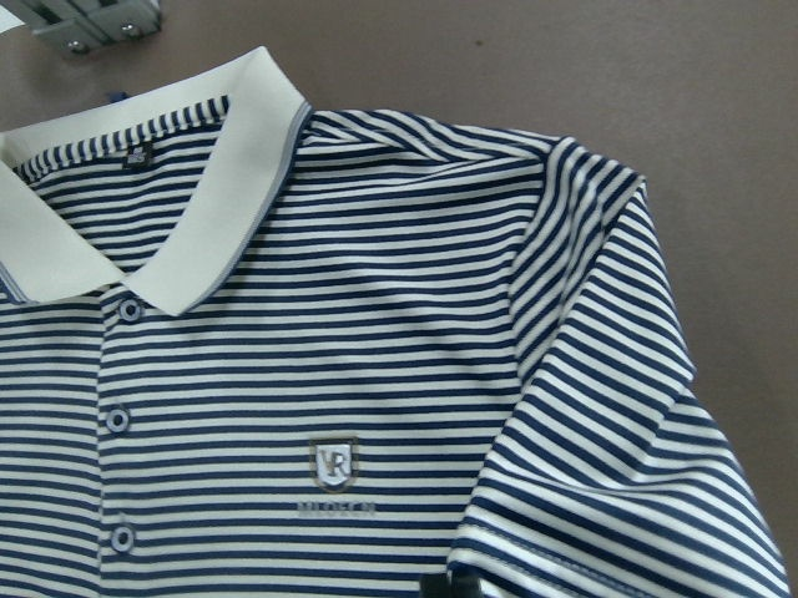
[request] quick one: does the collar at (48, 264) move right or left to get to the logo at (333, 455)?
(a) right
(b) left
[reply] a
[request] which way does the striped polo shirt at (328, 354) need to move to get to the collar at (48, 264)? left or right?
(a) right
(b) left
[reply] b
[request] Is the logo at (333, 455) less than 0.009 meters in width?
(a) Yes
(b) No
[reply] b
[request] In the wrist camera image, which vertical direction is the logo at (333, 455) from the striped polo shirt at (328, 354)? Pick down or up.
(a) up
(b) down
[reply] b
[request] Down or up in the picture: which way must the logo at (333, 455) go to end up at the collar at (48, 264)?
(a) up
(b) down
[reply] a
